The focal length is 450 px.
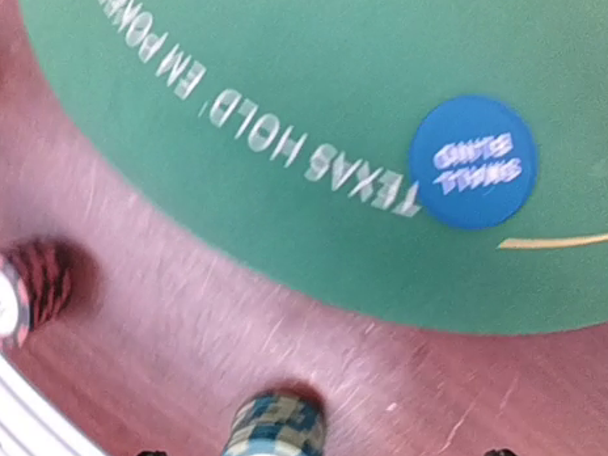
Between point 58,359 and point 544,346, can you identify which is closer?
point 544,346

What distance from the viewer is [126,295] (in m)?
0.178

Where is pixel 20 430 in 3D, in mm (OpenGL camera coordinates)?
(-159, -110, -195)

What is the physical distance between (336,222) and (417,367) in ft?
0.219

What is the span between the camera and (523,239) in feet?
0.510

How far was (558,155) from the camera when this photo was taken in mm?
150

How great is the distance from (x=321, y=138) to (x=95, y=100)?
0.319 feet

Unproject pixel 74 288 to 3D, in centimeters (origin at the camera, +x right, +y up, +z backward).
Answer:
(-10.4, -2.7, -18.1)

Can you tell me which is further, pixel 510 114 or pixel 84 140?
pixel 84 140

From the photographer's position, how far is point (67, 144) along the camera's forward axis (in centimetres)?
17.4

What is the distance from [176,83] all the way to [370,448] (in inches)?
6.73

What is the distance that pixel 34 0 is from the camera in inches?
6.58

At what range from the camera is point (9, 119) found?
17.7 cm

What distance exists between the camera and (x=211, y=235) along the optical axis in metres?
0.169

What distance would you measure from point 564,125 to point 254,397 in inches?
6.57

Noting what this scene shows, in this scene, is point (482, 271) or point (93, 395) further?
point (93, 395)

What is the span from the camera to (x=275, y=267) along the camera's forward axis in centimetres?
16.7

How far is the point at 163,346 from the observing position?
17.9cm

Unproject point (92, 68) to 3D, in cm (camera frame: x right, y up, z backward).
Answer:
(-9.0, 6.8, -16.7)

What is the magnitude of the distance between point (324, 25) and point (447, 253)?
0.097 meters
